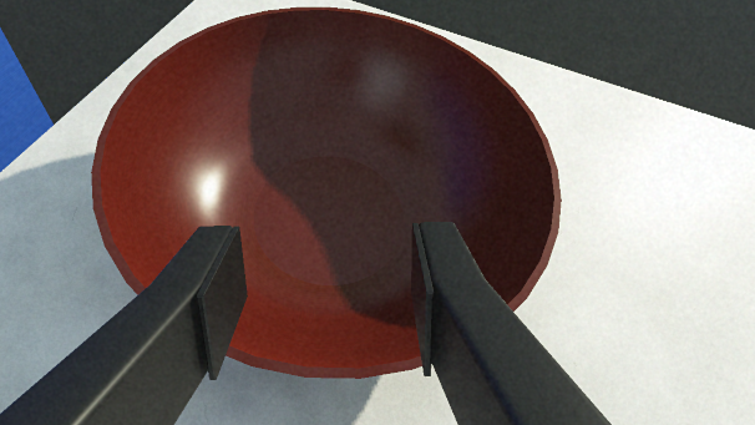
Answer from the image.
In the comparison of pixel [611, 104] and the bowl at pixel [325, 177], the gripper's nearest is the bowl.
In the comparison of pixel [1, 238] and pixel [751, 213], the gripper's nearest is pixel [1, 238].
